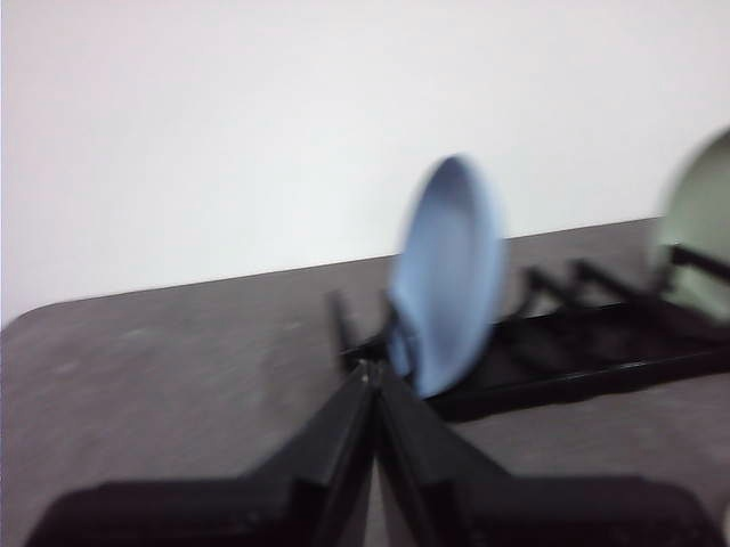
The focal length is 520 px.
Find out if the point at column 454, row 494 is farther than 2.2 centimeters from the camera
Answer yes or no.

Yes.

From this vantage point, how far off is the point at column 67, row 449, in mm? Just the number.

426

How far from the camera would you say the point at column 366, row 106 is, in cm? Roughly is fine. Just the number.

72

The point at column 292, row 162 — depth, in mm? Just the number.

734

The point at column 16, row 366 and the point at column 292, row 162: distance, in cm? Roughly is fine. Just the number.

41

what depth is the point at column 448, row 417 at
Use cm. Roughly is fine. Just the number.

40

